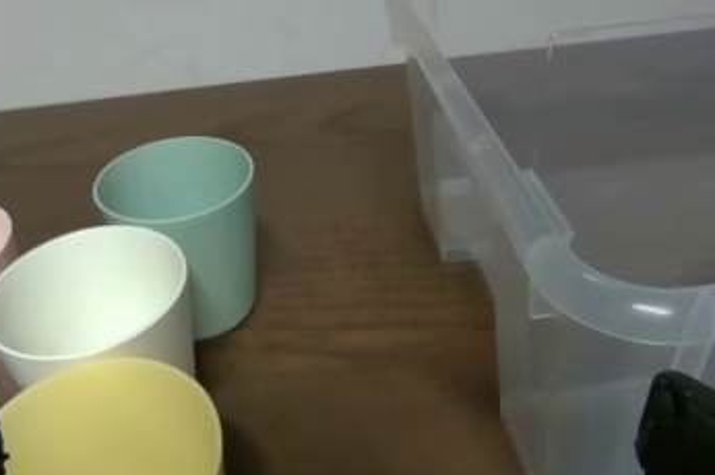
How much does the wrist need to advance for the fingertips to be even with the yellow cup at (x=110, y=428)? Report lengths in centimetres. Round it. Leave out the unit. 9
Left of the end effector or right of it, where's the yellow cup at (x=110, y=428)? left
In this wrist-cam shot, should you move up or down to point straight at the yellow cup at (x=110, y=428)? down
